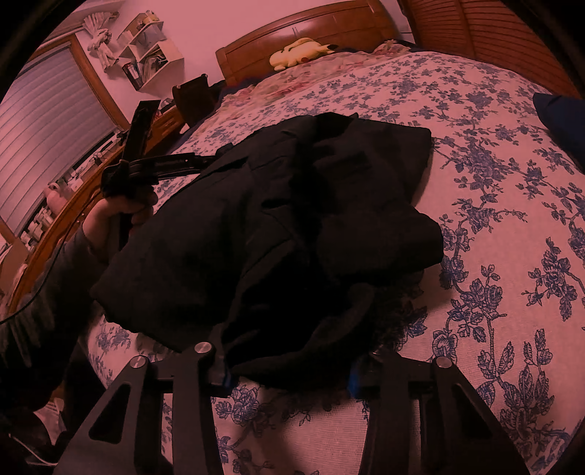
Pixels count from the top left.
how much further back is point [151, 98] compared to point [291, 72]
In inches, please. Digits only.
21.9

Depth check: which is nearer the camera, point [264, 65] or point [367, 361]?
point [367, 361]

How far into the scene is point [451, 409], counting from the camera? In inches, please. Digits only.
1.7

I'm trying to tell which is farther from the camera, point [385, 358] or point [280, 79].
point [280, 79]

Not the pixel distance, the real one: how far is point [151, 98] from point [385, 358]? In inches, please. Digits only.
109.1

